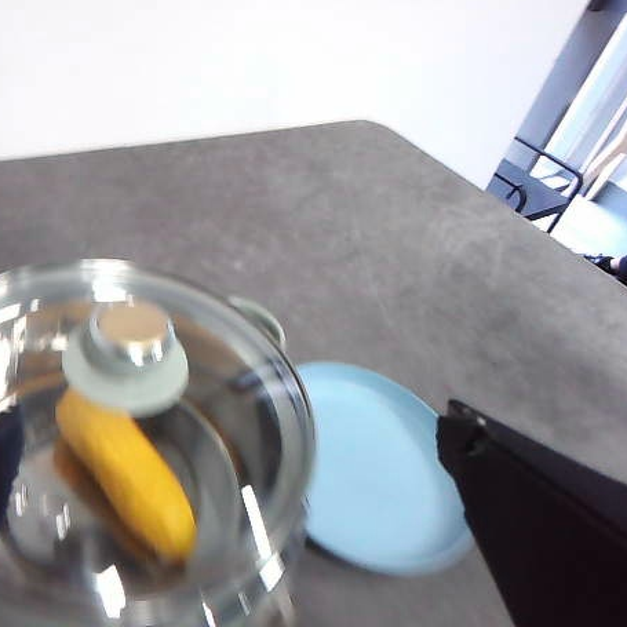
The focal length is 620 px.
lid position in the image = column 101, row 422
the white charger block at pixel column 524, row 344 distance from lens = White charger block not visible.
